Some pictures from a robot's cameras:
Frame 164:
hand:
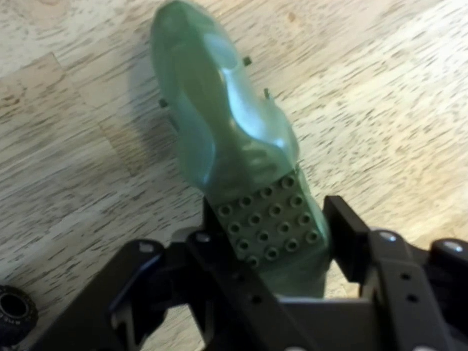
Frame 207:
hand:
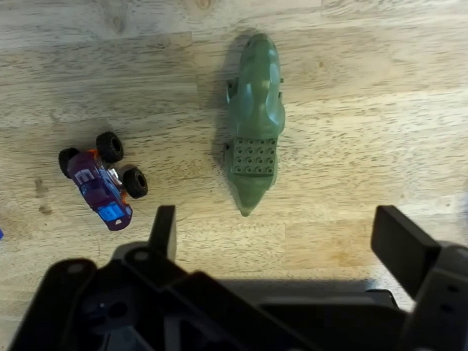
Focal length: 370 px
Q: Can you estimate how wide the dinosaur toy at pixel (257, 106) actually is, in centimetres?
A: Roughly 4.0 cm
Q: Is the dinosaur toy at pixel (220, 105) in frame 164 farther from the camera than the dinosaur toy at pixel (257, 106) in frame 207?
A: No
